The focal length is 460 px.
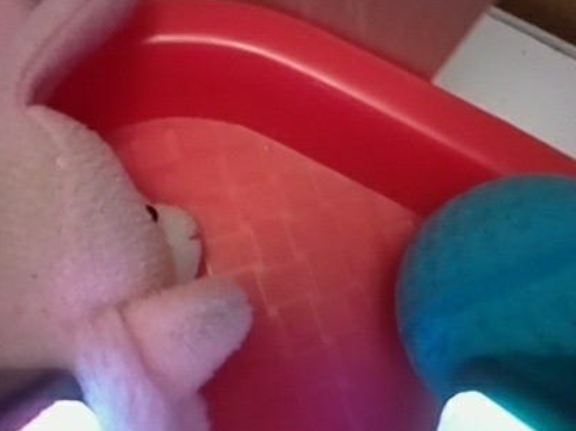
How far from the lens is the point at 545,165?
80mm

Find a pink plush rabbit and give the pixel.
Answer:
(65,241)

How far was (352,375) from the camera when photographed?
0.09 m

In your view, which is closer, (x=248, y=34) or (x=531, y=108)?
(x=248, y=34)

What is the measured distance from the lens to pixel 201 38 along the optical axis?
8.0 centimetres

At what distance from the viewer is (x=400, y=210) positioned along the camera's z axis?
0.307ft

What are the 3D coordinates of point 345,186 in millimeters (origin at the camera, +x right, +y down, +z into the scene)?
(11, -6, 93)

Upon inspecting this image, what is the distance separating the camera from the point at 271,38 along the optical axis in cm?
8.2

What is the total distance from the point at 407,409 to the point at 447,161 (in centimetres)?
4.5

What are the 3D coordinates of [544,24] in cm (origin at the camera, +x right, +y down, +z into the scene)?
(6.4, -4.8, 11.7)

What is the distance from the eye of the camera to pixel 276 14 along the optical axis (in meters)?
0.08

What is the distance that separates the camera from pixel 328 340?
0.281 ft

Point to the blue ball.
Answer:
[540,276]

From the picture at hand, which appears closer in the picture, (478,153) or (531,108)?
(478,153)

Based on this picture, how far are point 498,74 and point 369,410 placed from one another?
0.08 meters

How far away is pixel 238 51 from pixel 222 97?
0.01 meters

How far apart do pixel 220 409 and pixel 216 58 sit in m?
0.06

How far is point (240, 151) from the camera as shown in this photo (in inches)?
3.63
